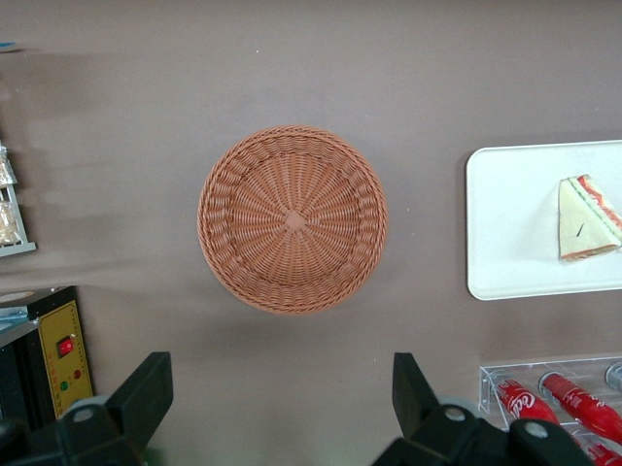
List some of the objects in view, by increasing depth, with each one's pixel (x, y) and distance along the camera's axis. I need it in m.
- black yellow toaster machine: [44, 365]; 0.525 m
- clear plastic snack bag: [7, 176]; 0.571 m
- clear plastic snack bag: [9, 231]; 0.577 m
- gray rack: [7, 193]; 0.582 m
- red soda can: [592, 413]; 0.584 m
- red soda can: [515, 398]; 0.605 m
- sandwich wedge: [589, 225]; 0.605 m
- round wicker basket: [293, 219]; 0.624 m
- white rectangular tray: [512, 215]; 0.654 m

